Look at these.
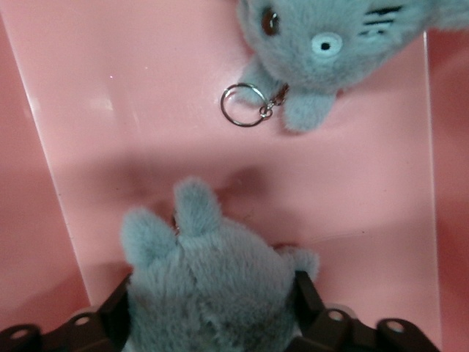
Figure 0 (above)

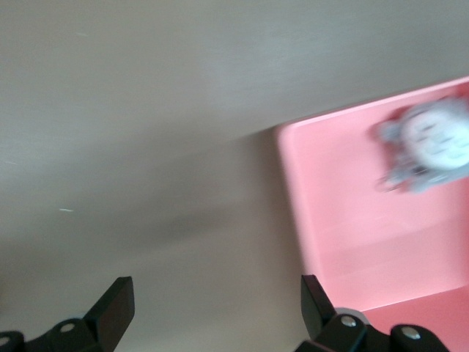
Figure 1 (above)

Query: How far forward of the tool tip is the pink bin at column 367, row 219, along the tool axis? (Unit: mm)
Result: The approach depth from the fingertips to the pink bin at column 367, row 219 is about 214 mm.
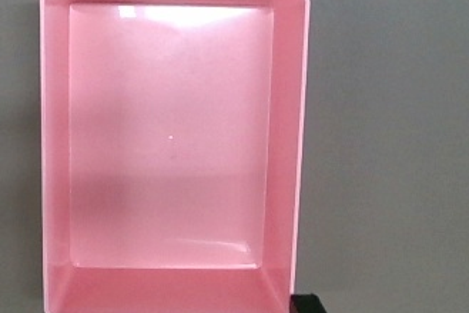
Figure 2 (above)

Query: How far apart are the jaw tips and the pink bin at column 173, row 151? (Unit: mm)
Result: The Euclidean distance from the gripper fingertips to the pink bin at column 173, row 151 is 447 mm.
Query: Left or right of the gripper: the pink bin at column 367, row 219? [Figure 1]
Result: To bring the tool in line with the pink bin at column 367, row 219, nudge it right.
